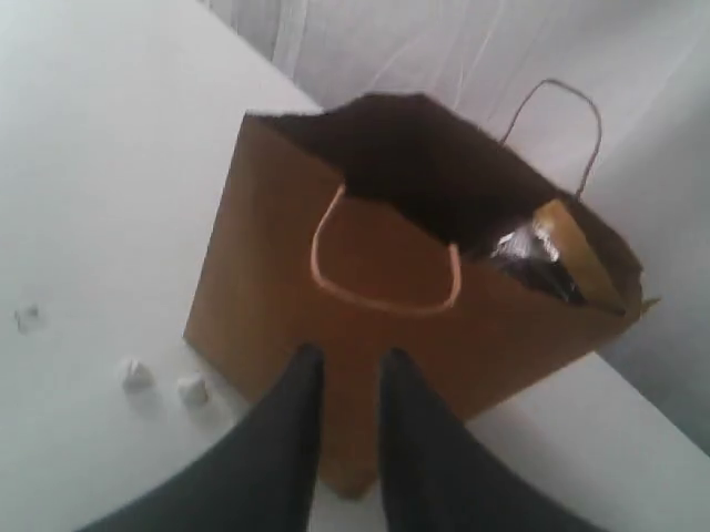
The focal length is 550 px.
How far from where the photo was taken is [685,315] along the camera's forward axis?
1.989 feet

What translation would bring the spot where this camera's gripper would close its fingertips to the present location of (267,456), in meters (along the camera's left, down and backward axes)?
(0.011, -0.003, 0.045)

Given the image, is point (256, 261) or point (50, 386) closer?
point (256, 261)

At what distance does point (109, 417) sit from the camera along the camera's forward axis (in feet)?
1.421

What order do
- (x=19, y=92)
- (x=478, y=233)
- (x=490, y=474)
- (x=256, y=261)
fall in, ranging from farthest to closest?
(x=19, y=92) → (x=478, y=233) → (x=256, y=261) → (x=490, y=474)

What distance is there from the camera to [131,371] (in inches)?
18.29

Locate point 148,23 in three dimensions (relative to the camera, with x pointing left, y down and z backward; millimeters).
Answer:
(318, -338, -855)

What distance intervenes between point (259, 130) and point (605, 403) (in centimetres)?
47.8

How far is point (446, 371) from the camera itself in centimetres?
31.7

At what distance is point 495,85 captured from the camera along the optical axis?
2.123 ft

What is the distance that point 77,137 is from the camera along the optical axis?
0.639m

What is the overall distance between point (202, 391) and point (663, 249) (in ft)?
1.611

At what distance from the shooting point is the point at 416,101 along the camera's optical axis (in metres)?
0.380

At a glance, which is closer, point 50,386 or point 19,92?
point 50,386

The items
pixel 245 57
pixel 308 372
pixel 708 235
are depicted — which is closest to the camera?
pixel 308 372

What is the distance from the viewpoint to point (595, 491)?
1.642 ft

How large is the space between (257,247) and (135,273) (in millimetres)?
243

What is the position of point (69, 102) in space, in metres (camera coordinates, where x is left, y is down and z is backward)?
(0.349, -0.171, -0.679)

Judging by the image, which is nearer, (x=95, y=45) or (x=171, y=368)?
(x=171, y=368)

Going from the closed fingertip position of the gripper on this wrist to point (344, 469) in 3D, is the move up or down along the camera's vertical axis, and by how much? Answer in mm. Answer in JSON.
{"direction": "down", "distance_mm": 137}

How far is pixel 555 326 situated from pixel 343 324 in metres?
0.116

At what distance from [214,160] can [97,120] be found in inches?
5.82

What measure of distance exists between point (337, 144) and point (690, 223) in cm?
40.6

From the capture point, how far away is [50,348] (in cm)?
45.7

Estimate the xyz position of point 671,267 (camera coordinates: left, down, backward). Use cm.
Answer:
(-34.2, 2.8, -59.3)

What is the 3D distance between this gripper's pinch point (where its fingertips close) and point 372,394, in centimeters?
23.4

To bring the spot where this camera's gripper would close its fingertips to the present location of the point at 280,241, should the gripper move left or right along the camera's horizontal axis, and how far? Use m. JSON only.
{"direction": "left", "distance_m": 0.043}
